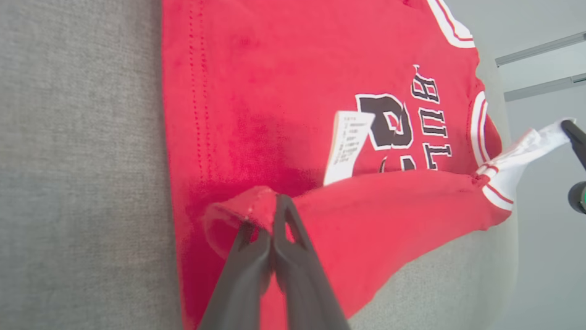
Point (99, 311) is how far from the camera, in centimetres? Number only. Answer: 10.7
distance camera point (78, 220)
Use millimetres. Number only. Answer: 105
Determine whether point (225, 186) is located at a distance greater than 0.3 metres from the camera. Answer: no
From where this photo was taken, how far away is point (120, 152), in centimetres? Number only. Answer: 11.8
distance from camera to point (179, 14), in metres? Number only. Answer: 0.138
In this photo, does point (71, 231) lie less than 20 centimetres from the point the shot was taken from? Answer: yes
